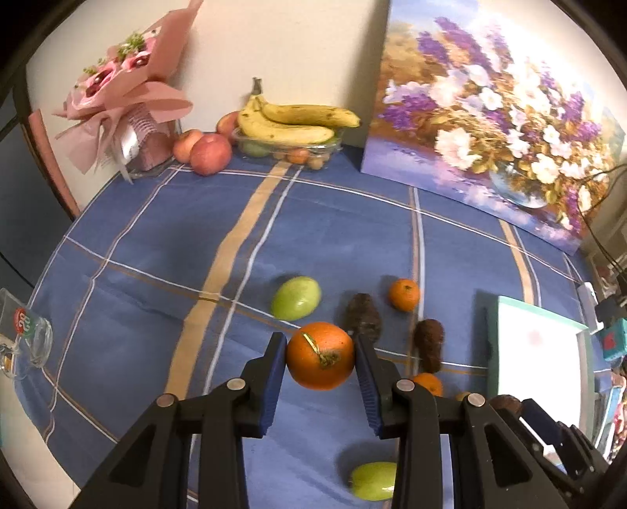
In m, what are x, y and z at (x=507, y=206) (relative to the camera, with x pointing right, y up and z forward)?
(0.368, 0.133, 0.344)

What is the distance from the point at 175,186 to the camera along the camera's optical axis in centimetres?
34.5

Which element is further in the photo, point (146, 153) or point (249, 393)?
point (146, 153)

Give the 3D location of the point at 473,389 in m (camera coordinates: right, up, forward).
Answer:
(0.177, -0.129, 0.206)

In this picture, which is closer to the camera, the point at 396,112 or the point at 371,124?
the point at 396,112

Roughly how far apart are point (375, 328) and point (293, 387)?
94 mm

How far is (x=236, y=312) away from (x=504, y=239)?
443 millimetres

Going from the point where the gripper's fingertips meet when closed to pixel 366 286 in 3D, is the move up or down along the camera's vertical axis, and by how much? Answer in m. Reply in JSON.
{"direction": "up", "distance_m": 0.022}

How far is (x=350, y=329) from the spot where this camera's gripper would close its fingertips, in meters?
0.093

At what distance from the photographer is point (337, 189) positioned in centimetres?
35.3

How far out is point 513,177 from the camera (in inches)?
11.94

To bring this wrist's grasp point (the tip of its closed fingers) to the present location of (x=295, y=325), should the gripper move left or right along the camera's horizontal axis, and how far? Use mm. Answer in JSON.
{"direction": "left", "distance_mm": 21}

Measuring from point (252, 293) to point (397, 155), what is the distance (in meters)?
0.314

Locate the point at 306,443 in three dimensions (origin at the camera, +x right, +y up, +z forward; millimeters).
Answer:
(-9, -151, 177)

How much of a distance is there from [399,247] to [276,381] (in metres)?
0.257

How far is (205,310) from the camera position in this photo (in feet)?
0.777

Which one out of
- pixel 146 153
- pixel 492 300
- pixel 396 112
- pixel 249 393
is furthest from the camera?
pixel 146 153

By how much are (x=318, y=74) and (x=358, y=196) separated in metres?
0.250

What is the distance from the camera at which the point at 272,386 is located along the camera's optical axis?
0.260ft

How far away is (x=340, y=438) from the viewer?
18.1 cm

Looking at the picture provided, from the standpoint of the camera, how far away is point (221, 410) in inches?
2.32

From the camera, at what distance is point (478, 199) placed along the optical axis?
1.171 ft

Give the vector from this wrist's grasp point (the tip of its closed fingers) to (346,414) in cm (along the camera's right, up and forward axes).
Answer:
(2.7, -9.4, 6.3)

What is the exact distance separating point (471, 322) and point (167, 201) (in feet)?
1.565

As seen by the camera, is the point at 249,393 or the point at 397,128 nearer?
the point at 249,393

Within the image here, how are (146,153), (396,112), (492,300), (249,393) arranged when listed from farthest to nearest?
(146,153) → (396,112) → (492,300) → (249,393)

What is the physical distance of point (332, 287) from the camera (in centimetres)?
26.3
